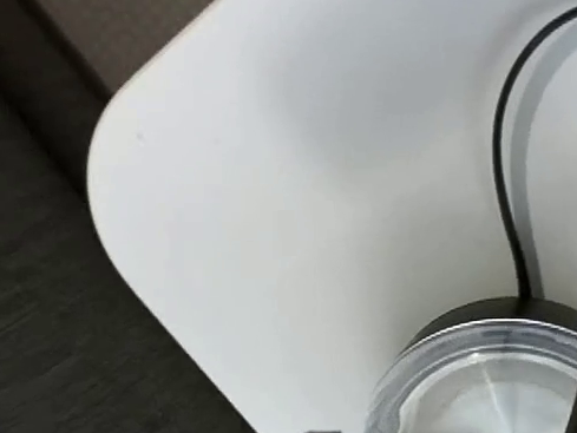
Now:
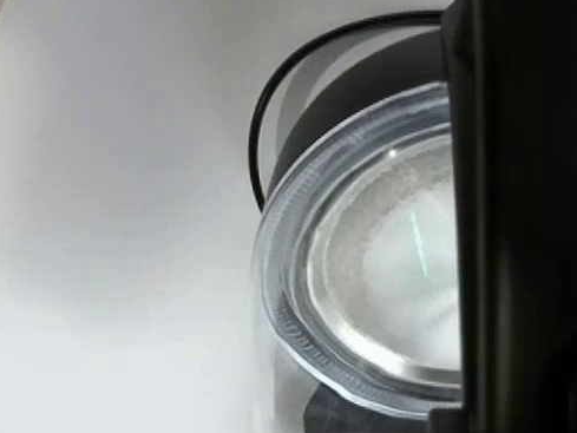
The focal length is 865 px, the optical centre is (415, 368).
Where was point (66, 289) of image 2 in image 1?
[304, 125]
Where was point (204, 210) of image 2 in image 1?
[453, 104]
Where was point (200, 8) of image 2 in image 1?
out of view
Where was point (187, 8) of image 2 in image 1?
out of view
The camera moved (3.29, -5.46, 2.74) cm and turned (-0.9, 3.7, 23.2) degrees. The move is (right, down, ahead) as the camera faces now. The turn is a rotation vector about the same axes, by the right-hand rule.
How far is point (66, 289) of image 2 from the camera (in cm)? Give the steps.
Same point in image 1: (304, 125)
Lens distortion: small
Corrected for the turn = (304, 125) rotated by (0.9, -3.7, -23.2) degrees = (156, 183)
Parallax in y = 183 − 289 = -106 px
Pixels from centre = 183 − 368 = -185 px
Depth = (focal length × move down − pixels from centre × move ahead) / parallax = (865 × (-5.46) − (-185) × 2.74) / (-106) = (-4722.9 − (-506.9)) / (-106) = -4216 / (-106) = 39.8 cm
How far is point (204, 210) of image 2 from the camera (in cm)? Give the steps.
Same point in image 1: (453, 104)
Lens distortion: small
Corrected for the turn = (453, 104) rotated by (0.9, -3.7, -23.2) degrees = (288, 106)
Parallax in y = 106 − 210 = -104 px
Pixels from centre = 106 − 368 = -262 px
Depth = (focal length × move down − pixels from centre × move ahead) / parallax = (865 × (-5.46) − (-262) × 2.74) / (-104) = (-4722.9 − (-717.88)) / (-104) = -4005.02 / (-104) = 38.5 cm
